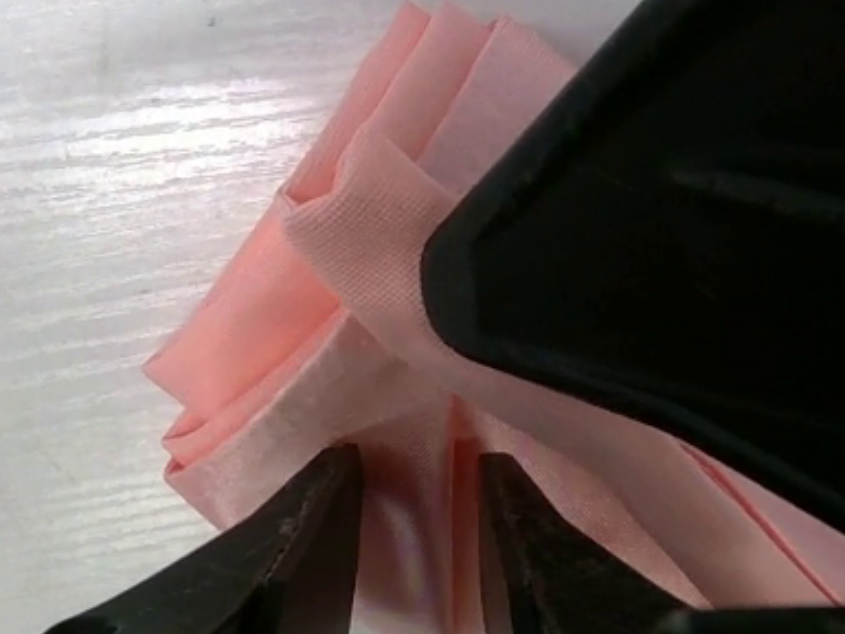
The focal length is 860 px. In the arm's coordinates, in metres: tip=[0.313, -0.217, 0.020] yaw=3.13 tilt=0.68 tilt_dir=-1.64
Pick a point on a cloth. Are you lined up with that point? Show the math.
Cloth: pixel (308, 349)
Going straight down, the gripper lands at: (415, 467)
Error right in the picture ≈ -0.017 m
Error up in the picture ≈ 0.022 m
Picture right, in the arm's axes = (cos(yaw), sin(yaw)) = (cos(3.13), sin(3.13)) = (-1.000, 0.012)
Picture up, in the arm's axes = (-sin(yaw), cos(yaw)) = (-0.012, -1.000)
Move = error right * picture right + error up * picture up = -0.017 * (-1.000, 0.012) + 0.022 * (-0.012, -1.000) = (0.017, -0.022) m
New position = tip + move = (0.313, -0.217) + (0.017, -0.022) = (0.330, -0.239) m
Length of the move = sqrt(0.017^2 + (-0.022)^2) = 0.028 m
Lined up (within 0.02 m)? 0.028 >= 0.02, so no
